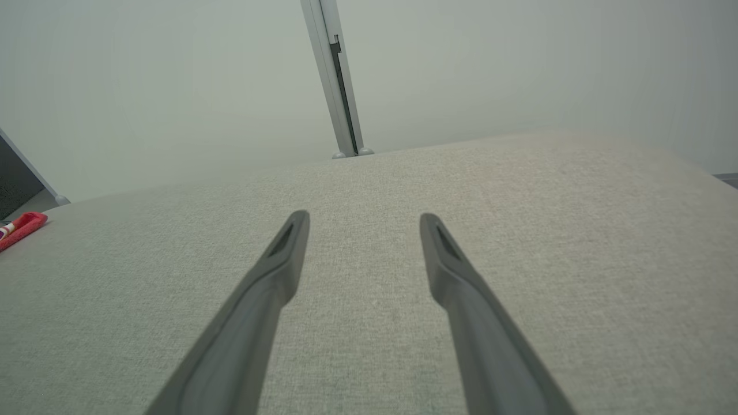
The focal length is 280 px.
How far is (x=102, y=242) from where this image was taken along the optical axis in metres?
0.337

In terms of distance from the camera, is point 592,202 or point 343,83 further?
point 343,83

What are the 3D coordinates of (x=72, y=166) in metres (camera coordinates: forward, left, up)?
(0.816, 0.894, 0.117)

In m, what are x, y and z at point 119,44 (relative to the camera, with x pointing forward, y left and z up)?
(0.608, 0.560, 0.364)

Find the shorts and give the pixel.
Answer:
(23, 226)

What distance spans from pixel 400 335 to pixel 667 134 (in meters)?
0.854

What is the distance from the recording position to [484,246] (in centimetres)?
22.5

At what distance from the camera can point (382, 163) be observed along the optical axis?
15.18 inches

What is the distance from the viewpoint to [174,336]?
0.673 feet

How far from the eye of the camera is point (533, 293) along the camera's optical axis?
186 millimetres

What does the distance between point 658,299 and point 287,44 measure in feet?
2.232

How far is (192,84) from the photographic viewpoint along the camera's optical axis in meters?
0.650

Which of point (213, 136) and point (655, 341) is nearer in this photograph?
point (655, 341)

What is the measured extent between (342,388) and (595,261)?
0.634 ft

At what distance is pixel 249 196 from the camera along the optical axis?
1.211 feet

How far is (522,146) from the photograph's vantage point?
0.358 m

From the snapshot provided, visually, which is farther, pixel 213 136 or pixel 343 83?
pixel 213 136

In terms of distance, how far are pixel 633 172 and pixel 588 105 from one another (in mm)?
446
